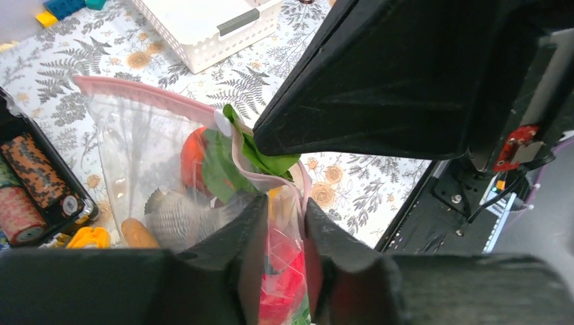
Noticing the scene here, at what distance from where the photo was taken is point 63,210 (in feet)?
1.288

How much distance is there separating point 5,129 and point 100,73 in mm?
165

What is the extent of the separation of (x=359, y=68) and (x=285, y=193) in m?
0.065

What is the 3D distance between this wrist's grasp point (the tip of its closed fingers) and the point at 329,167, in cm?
33.5

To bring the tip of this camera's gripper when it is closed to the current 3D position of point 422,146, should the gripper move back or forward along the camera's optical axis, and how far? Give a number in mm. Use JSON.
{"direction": "back", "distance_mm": 39}

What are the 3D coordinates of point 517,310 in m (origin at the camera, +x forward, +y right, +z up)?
(0.030, 0.024, -0.015)

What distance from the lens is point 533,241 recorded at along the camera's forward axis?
0.452 metres

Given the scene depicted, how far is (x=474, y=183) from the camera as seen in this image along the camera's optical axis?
474 mm

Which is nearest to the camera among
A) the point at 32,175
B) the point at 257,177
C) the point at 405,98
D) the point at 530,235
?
the point at 405,98

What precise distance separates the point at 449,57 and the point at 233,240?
0.088 meters

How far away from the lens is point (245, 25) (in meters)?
0.503

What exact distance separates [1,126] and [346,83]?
1.765 feet

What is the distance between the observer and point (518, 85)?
7.5cm

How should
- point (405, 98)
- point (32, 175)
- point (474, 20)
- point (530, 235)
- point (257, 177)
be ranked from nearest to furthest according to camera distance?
point (474, 20), point (405, 98), point (257, 177), point (32, 175), point (530, 235)

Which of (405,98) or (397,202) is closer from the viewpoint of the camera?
(405,98)

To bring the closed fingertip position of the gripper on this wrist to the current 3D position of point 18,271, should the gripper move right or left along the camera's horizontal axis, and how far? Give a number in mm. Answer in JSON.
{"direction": "left", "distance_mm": 28}

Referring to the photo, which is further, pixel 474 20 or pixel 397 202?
pixel 397 202

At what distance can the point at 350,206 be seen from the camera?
17.80 inches

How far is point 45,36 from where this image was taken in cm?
53.5

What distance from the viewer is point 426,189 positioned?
47.2cm

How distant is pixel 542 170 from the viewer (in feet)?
1.637

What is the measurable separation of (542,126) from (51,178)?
19.79 inches

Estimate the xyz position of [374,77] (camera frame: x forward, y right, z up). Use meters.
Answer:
(0.096, 0.029, 0.029)

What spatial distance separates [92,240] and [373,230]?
1.301 ft

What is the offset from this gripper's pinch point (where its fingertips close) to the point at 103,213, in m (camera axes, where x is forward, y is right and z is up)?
(0.267, -0.265, -0.051)

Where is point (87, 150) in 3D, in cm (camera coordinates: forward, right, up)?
(45.3, -31.5, 2.3)
